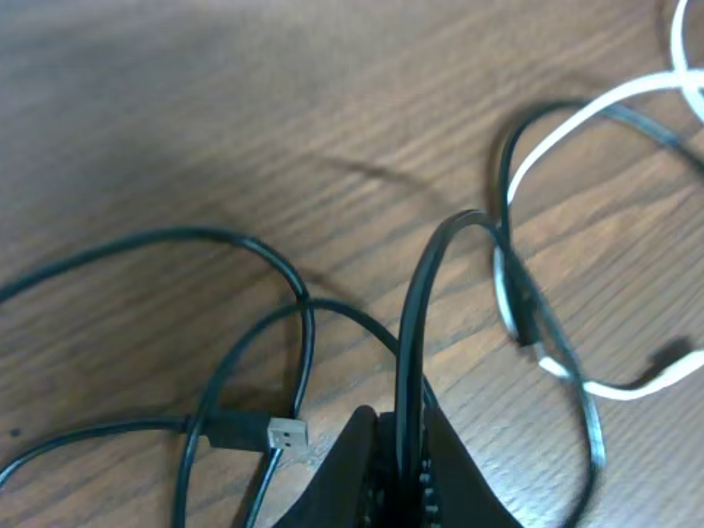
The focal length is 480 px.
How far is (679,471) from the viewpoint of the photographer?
178 mm

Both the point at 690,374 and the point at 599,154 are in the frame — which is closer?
the point at 690,374

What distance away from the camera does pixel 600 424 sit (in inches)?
7.11

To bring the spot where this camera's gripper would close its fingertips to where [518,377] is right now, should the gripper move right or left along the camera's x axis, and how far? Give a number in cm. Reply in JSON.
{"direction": "right", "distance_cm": 5.7}

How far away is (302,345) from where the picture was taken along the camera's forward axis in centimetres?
17.9

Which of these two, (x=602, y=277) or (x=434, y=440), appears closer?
(x=434, y=440)

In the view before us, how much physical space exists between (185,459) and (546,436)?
132 mm

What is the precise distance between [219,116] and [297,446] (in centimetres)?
13.3

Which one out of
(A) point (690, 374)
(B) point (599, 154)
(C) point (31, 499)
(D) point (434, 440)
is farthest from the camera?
(B) point (599, 154)

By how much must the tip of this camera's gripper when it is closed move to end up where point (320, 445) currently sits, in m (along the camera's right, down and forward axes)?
(-0.020, 0.031, 0.079)

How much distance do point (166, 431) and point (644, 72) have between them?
0.863 ft

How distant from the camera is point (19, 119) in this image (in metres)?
0.195

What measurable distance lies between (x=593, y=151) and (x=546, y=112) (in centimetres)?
2.8

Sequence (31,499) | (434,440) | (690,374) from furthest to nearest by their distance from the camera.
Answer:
(690,374), (31,499), (434,440)

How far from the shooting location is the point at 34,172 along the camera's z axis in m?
0.190

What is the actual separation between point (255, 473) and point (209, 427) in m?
0.023

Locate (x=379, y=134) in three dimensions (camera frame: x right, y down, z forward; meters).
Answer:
(0.012, -0.055, 0.203)

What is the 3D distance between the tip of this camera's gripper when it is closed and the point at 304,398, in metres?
0.087

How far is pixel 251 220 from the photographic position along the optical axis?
0.627 feet

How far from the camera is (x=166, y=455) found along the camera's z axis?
170 mm

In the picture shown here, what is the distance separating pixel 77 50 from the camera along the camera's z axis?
0.203 m

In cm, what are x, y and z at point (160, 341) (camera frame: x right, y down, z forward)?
(-6.8, 2.8, 17.9)

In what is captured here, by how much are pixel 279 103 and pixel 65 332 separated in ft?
0.389

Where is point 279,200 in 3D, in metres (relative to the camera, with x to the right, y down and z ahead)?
(-0.028, -0.025, 0.194)

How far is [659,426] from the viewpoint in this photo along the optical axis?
0.182 m

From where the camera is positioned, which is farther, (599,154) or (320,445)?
(599,154)

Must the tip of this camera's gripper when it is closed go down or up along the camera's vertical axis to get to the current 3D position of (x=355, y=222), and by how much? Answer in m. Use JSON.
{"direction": "up", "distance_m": 0.051}
